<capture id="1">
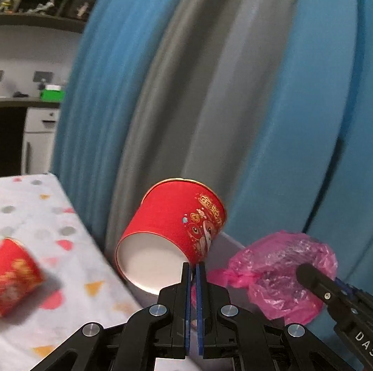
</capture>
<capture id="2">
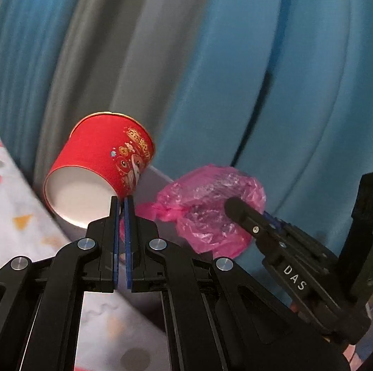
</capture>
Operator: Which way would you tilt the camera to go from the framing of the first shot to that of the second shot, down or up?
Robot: down
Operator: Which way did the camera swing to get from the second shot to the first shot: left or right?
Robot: left
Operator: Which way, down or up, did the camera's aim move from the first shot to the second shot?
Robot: down
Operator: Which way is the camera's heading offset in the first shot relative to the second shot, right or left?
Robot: left
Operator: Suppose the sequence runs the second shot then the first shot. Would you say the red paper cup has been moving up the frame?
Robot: no
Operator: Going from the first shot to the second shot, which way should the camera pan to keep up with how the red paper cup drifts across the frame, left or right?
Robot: left
